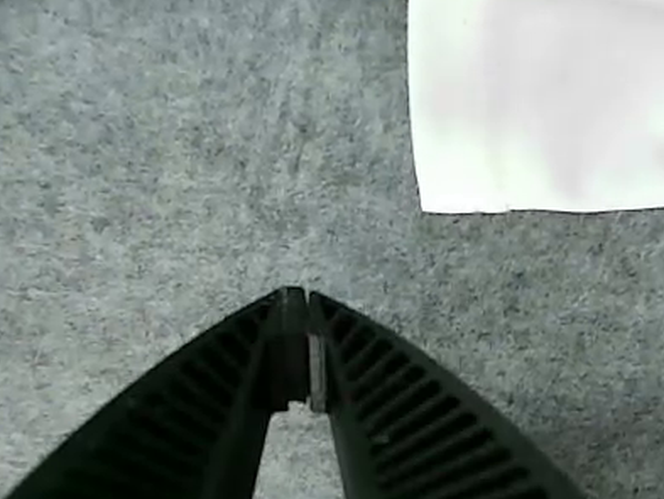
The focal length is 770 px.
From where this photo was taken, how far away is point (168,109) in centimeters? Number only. 17.9
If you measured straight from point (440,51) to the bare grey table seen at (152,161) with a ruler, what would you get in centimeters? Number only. 7.4
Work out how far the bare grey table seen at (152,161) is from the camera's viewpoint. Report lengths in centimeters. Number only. 18.6
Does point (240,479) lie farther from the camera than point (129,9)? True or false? False
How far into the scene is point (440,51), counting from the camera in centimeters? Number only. 17.0
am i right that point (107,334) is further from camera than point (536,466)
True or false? True
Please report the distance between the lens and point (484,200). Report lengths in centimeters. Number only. 19.0
